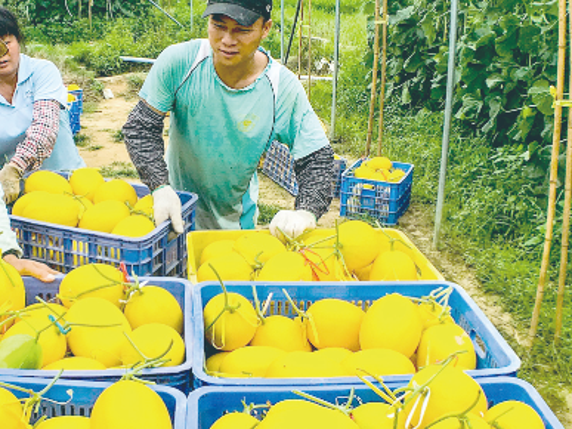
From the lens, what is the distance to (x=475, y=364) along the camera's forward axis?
84.7 inches

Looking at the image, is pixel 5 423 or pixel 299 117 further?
pixel 299 117

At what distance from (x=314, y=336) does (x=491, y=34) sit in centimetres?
612

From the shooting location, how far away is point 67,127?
15.6 feet

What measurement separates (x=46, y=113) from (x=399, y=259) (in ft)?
8.22

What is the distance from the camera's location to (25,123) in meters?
4.43

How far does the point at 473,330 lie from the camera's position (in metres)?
2.39

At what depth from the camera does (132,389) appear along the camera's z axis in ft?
5.49

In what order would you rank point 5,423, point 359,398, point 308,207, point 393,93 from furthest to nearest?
point 393,93 → point 308,207 → point 359,398 → point 5,423

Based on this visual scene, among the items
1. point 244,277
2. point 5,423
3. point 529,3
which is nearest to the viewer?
point 5,423

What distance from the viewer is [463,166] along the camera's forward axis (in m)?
7.62

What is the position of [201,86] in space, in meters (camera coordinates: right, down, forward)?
(-0.34, -0.52, 3.21)

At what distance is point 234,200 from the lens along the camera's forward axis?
3486 millimetres

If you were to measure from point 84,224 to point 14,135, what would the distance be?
6.06 ft

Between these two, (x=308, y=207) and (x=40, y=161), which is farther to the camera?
(x=40, y=161)

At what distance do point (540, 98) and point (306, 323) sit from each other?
4457 mm

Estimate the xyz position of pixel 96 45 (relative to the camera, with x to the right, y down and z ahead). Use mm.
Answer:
(-3893, -3489, 15757)

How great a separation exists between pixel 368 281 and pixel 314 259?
0.68 feet

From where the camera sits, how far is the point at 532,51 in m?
7.10

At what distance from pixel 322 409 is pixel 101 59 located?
1359 cm

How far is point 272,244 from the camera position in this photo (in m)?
2.54

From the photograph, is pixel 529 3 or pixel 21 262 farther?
pixel 529 3

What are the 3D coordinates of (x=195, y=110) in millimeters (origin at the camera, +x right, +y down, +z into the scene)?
(-373, -431, 3244)
